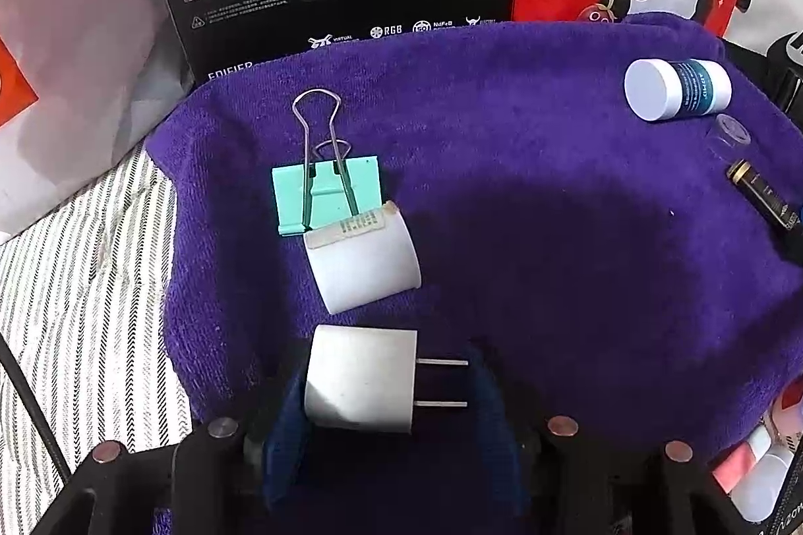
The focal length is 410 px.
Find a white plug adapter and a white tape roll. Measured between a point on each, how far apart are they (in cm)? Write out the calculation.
White plug adapter: at (362, 379), depth: about 9.9 cm
White tape roll: at (366, 261), depth: about 11.9 cm
Offset across the image: about 3.0 cm
Depth offset = 11.9 - 9.9 = 2.0 cm
Total distance = sqrt(offset across the image^2 + depth offset^2) = sqrt(3.0^2 + 2.0^2) = 3.6 cm
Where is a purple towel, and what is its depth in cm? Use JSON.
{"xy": [531, 159], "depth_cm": 17.4}
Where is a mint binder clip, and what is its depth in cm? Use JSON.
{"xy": [326, 192], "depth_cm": 14.9}
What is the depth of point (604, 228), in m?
0.151
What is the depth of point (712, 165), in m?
0.171
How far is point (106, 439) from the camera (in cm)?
11.5
